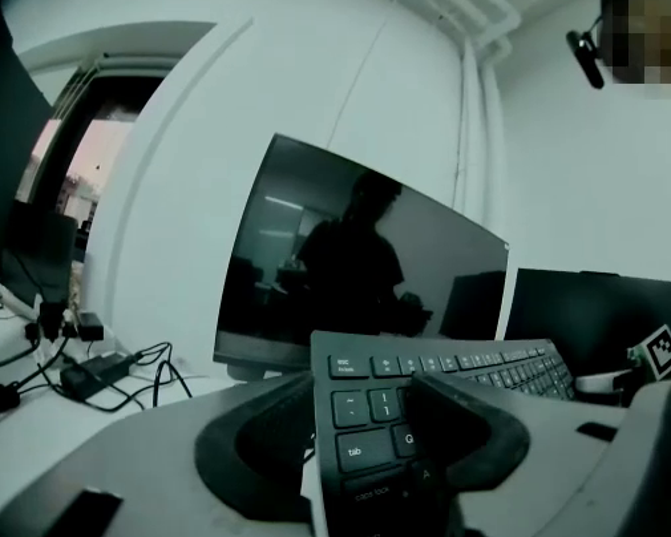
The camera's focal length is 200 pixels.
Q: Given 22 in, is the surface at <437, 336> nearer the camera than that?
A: Yes
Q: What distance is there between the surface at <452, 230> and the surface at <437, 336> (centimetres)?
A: Approx. 23 cm
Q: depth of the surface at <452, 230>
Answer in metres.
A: Approx. 0.38 m
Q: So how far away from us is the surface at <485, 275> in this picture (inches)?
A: Approx. 16 in
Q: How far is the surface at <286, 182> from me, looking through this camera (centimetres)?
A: Approx. 30 cm
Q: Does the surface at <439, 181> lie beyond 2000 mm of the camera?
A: No
